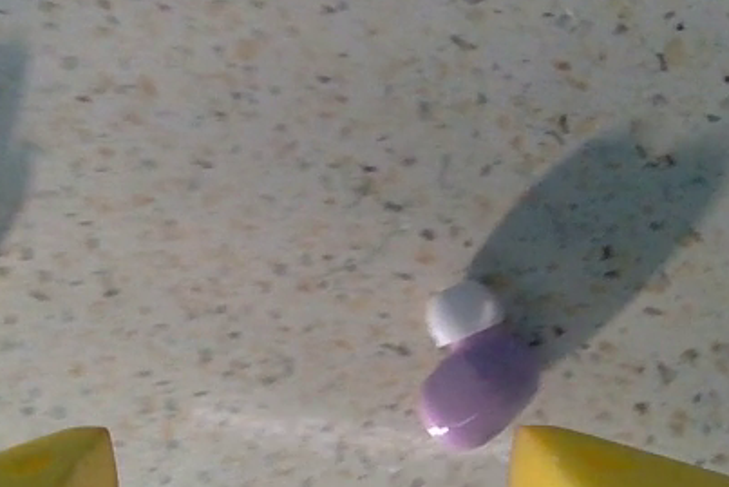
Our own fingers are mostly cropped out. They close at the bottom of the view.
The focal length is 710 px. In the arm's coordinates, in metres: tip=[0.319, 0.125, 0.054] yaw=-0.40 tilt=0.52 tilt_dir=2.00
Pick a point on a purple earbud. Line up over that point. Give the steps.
Purple earbud: pixel (480, 384)
Where the gripper would land: (399, 362)
Gap right in the picture ≈ 0.017 m
Gap up in the picture ≈ 0.003 m
Picture right, in the arm's axes = (cos(yaw), sin(yaw)) = (cos(-0.40), sin(-0.40)) = (0.921, -0.389)
Picture up, in the arm's axes = (-sin(yaw), cos(yaw)) = (0.389, 0.921)
Move = gap right × picture right + gap up × picture up = 0.017 × (0.921, -0.389) + 0.003 × (0.389, 0.921) = (0.017, -0.004) m
Target = tip + move = (0.319, 0.125) + (0.017, -0.004) = (0.336, 0.121) m
Length of the move = √(0.017² + (-0.004)²) = 0.017 m
Lined up before moving (within 0.02 m)? 0.017 < 0.02, so yes
